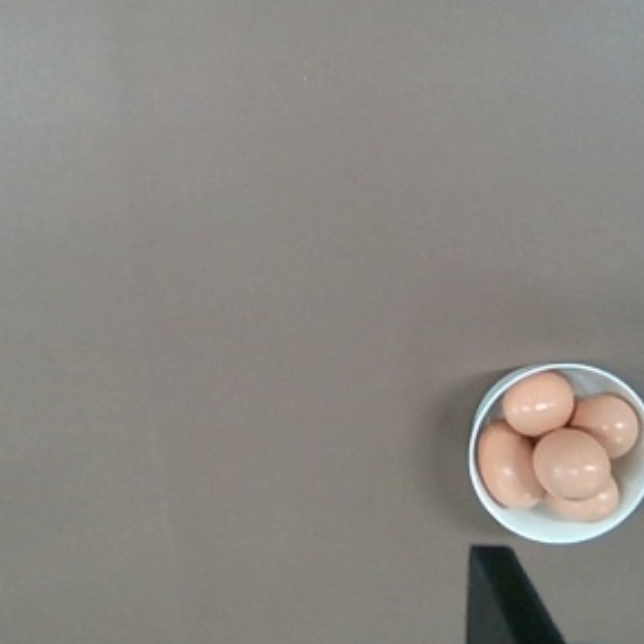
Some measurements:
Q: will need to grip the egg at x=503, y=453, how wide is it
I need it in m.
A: It measures about 0.034 metres.
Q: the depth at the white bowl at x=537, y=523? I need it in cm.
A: Maybe 54.1 centimetres.
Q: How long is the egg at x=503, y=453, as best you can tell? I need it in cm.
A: Probably 5.6 centimetres.
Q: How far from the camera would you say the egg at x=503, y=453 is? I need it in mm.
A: Its depth is about 540 millimetres.
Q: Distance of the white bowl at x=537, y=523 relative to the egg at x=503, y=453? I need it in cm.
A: It comes to 5.0 centimetres.
